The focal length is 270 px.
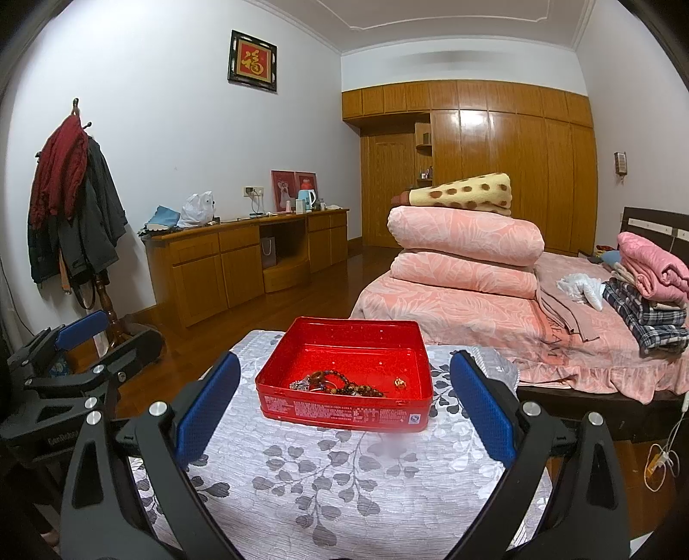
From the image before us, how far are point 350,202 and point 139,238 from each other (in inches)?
120.58

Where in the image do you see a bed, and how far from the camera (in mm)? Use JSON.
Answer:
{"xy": [474, 319], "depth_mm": 794}

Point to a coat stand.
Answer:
[105, 302]

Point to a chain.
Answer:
(340, 386)

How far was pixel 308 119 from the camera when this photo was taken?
281.8 cm

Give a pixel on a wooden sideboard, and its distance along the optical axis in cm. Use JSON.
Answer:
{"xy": [241, 259], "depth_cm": 182.7}

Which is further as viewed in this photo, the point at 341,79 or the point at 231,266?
the point at 341,79

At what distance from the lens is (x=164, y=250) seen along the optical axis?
4.434ft

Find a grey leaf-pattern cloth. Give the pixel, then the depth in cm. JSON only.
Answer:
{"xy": [345, 478], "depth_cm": 25.5}

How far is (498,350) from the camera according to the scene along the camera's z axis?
0.743m

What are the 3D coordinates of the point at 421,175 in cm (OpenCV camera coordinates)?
(104.3, -146.5, 330.4)

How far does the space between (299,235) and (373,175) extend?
7.068 ft

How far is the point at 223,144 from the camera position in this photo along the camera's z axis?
194.1cm

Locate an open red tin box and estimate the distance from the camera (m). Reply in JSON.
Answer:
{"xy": [345, 416], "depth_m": 0.326}

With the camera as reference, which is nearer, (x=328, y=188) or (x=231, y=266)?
(x=231, y=266)

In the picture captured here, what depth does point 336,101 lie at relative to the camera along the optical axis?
321.8 cm

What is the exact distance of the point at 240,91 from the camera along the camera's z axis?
6.254ft

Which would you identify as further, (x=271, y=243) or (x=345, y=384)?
(x=271, y=243)

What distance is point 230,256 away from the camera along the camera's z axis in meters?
1.736

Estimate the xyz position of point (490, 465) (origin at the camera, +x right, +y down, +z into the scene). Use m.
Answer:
(0.187, 0.235, 0.241)

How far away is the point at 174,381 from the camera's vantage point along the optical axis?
108.9 centimetres

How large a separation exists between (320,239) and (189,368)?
1.795 m

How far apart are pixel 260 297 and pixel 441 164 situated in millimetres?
2675
